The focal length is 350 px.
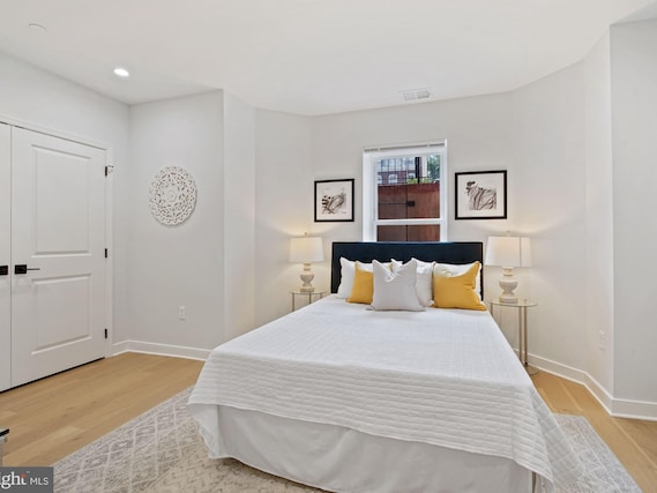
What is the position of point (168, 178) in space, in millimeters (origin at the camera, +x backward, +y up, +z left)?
(-3781, 721, 1691)

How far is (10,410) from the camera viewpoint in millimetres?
2585

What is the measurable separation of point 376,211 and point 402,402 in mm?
2762

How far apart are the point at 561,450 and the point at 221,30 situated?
3.15 m

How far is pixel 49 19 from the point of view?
97.0 inches

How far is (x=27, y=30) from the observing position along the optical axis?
2.60 meters

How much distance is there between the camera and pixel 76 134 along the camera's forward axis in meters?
3.44

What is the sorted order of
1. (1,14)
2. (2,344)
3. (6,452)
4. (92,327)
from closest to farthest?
(6,452) < (1,14) < (2,344) < (92,327)

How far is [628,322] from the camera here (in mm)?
2328

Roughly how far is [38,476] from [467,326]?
2.33 m

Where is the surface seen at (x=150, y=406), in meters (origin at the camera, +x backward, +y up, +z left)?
(-2.61, -1.17, 1.29)

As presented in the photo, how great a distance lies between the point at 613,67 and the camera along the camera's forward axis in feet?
7.74

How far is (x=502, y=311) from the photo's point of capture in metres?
3.45

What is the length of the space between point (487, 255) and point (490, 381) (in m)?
2.01

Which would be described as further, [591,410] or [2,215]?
[2,215]

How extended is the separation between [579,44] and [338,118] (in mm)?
2321

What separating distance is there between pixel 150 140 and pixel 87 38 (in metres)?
1.26

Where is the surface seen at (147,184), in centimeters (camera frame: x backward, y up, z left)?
(-388, 68, 196)

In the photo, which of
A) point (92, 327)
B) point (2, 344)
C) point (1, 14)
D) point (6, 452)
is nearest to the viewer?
point (6, 452)

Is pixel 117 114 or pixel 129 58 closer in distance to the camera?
pixel 129 58

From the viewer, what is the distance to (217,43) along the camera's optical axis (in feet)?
8.88

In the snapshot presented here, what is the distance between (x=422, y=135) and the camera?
3.73 meters

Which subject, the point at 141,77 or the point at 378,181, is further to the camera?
the point at 378,181
